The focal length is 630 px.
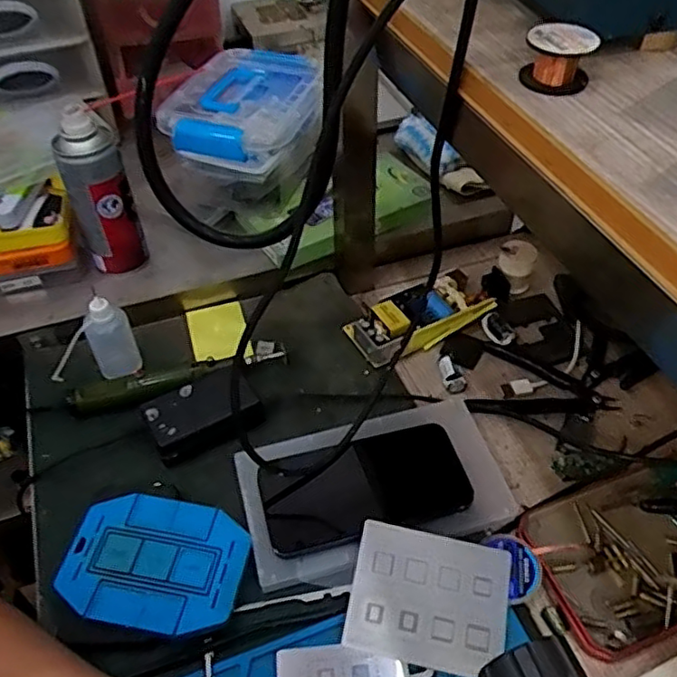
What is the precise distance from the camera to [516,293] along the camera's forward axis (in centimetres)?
61.3

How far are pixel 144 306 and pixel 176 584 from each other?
0.264 m

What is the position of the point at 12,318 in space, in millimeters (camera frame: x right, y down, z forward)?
(-289, -18, 559)

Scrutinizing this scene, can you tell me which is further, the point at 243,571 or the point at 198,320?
the point at 198,320

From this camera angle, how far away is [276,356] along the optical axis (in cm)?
55.4

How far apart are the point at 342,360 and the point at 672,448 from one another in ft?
0.903

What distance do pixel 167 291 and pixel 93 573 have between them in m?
0.263

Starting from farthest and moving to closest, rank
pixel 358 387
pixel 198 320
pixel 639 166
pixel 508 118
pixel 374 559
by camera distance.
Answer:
pixel 198 320, pixel 358 387, pixel 374 559, pixel 508 118, pixel 639 166

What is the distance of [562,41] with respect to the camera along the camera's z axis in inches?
10.50

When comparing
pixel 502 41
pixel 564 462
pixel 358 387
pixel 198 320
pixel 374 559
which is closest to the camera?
pixel 502 41

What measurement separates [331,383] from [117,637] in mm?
251

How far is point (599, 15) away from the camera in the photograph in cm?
27.3

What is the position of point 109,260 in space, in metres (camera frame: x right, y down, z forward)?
(-0.211, -0.072, 0.582)

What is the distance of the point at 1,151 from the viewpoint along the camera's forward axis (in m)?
0.610

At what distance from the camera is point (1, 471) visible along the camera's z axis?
74.7 cm

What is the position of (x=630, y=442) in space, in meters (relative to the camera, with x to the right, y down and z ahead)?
(0.236, 0.084, 0.509)

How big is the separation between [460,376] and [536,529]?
13.8cm

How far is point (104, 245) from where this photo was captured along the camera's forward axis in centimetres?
57.5

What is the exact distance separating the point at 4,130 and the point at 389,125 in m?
0.401

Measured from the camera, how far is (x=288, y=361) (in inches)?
21.91

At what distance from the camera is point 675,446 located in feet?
1.614

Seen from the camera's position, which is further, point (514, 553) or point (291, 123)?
point (291, 123)

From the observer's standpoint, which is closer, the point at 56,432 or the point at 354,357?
the point at 56,432
